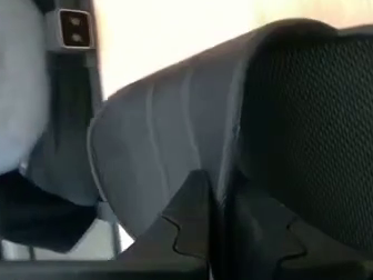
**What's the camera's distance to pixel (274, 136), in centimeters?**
15.0

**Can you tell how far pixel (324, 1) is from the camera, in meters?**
0.262

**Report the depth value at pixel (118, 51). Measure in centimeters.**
38.4

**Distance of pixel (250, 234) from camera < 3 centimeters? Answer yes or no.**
No

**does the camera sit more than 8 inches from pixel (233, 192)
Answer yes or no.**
No

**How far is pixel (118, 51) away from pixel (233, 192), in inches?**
12.9

